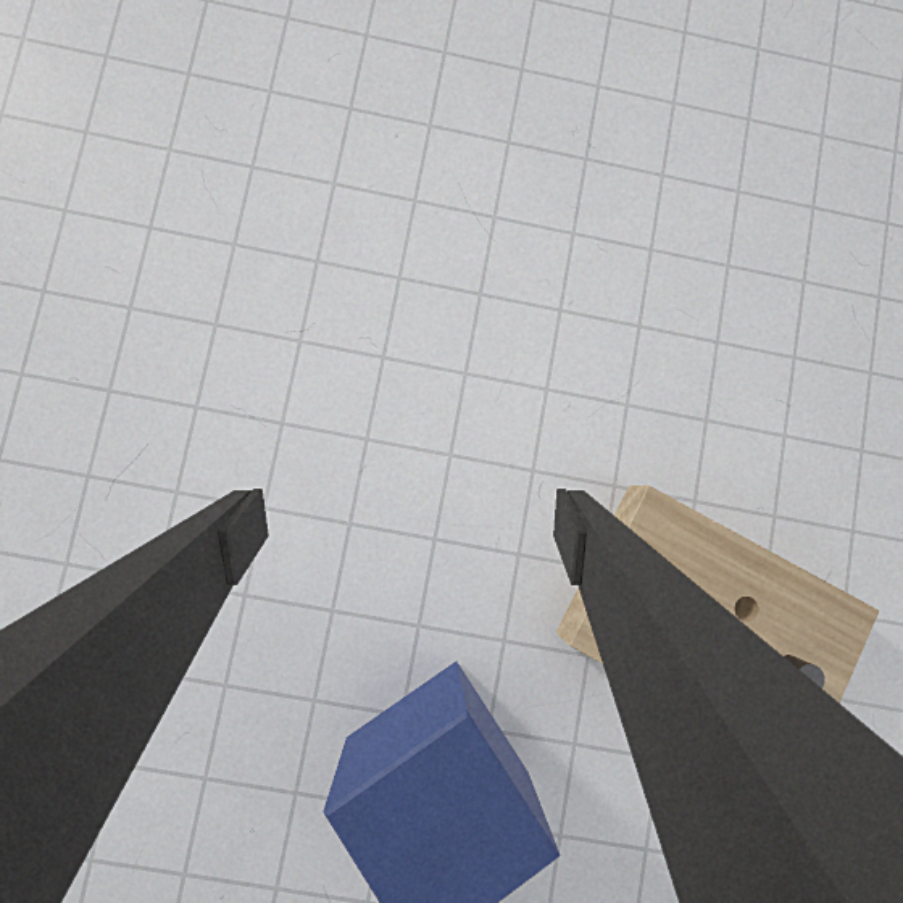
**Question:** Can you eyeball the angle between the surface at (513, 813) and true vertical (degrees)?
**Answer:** 90

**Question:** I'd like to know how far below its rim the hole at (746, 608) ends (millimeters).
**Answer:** 13

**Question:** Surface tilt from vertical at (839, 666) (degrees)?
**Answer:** 90

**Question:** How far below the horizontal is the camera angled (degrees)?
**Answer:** 84

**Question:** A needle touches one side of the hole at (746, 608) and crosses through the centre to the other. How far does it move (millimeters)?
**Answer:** 10

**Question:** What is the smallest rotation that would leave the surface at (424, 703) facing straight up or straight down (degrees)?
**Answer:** 90

